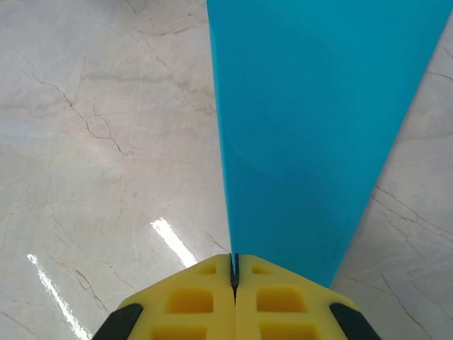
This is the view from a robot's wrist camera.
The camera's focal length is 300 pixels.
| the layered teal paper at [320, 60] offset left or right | 4 centimetres right. |
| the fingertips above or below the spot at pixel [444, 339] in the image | Above. |
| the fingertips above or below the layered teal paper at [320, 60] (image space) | Below. |
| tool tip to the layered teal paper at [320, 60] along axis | 6 centimetres. |
